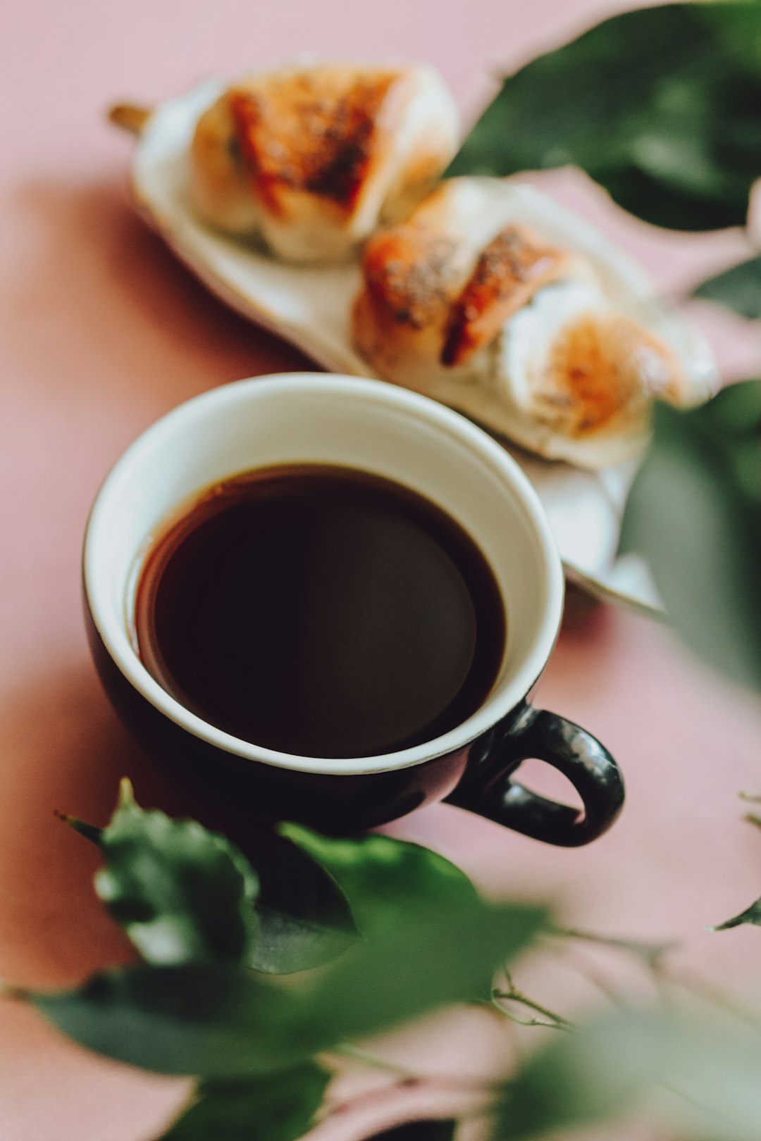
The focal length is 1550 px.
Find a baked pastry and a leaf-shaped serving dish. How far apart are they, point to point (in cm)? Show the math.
Baked pastry: pixel (510, 329), depth ≈ 40.9 cm
Leaf-shaped serving dish: pixel (331, 331), depth ≈ 43.1 cm
Gap in the image plane ≈ 4.8 cm
Depth gap = 43.1 − 40.9 = 2.2 cm
Straight-line distance = √(gap in the image plane² + depth gap²) = √(4.8² + 2.2²) = 5.3 cm
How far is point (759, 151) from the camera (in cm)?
23.7
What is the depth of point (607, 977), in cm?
34.3
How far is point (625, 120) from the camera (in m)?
0.236
